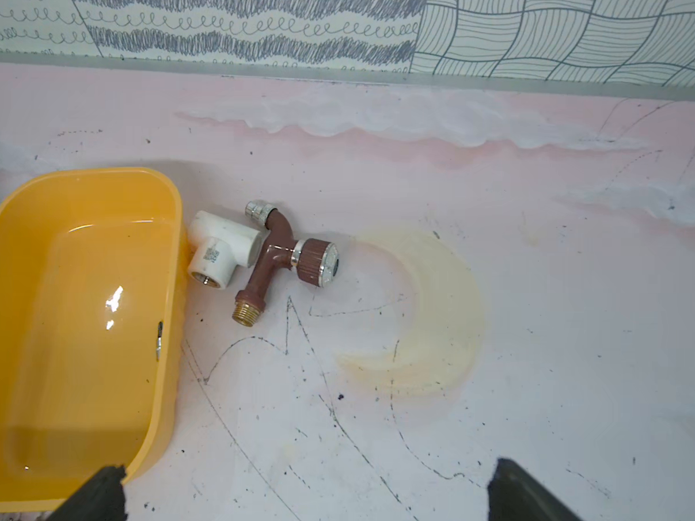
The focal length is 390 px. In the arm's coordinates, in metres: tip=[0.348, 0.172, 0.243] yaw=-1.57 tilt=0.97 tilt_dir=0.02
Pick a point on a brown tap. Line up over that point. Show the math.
Brown tap: pixel (313, 254)
Spot straight below the gripper: (313, 489)
Gap right in the image ≈ 0.002 m
Gap up in the image ≈ 0.165 m
Image right, in the arm's axes = (cos(yaw), sin(yaw)) = (cos(-1.57), sin(-1.57)) = (0.001, -1.000)
Image up, in the arm's axes = (-sin(yaw), cos(yaw)) = (1.000, 0.001)
Move = gap right * image right + gap up * image up = 0.002 * (0.001, -1.000) + 0.165 * (1.000, 0.001) = (0.165, -0.002) m
New position = tip + move = (0.348, 0.172) + (0.165, -0.002) = (0.513, 0.170) m
Distance to move = sqrt(0.165^2 + (-0.002)^2) = 0.165 m
Lined up before moving (within 0.02 m)? 0.165 >= 0.02, so no
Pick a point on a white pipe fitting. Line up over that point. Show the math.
White pipe fitting: pixel (224, 242)
Spot straight below the gripper: (313, 489)
Gap right in the image ≈ -0.077 m
Gap up in the image ≈ 0.178 m
Image right, in the arm's axes = (cos(yaw), sin(yaw)) = (cos(-1.57), sin(-1.57)) = (0.001, -1.000)
Image up, in the arm's axes = (-sin(yaw), cos(yaw)) = (1.000, 0.001)
Move = gap right * image right + gap up * image up = -0.077 * (0.001, -1.000) + 0.178 * (1.000, 0.001) = (0.178, 0.077) m
New position = tip + move = (0.348, 0.172) + (0.178, 0.077) = (0.526, 0.249) m
Distance to move = sqrt(0.178^2 + 0.077^2) = 0.194 m
Lined up before moving (within 0.02 m)? 0.194 >= 0.02, so no
